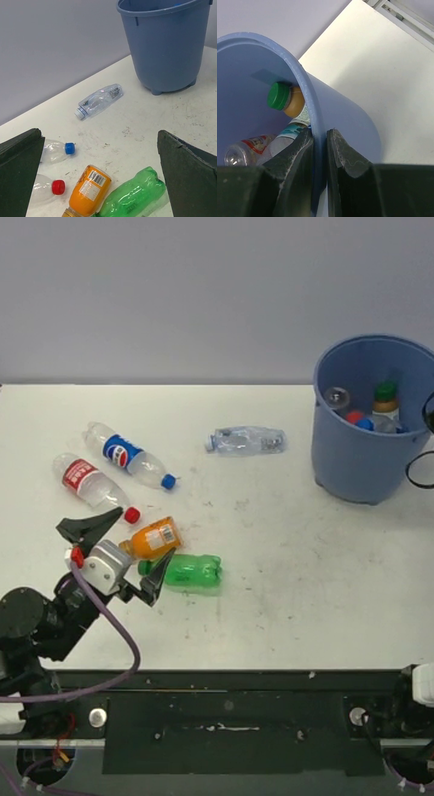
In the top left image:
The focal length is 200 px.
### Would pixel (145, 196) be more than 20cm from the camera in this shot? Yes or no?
Yes

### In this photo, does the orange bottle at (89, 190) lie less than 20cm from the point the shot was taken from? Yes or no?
No

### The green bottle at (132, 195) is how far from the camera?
36.9cm

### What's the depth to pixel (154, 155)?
47.6cm

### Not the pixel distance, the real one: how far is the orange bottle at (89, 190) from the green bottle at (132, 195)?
8.5cm

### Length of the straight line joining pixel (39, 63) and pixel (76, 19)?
20.1cm

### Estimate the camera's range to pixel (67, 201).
43.4cm

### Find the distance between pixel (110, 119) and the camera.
60.4cm

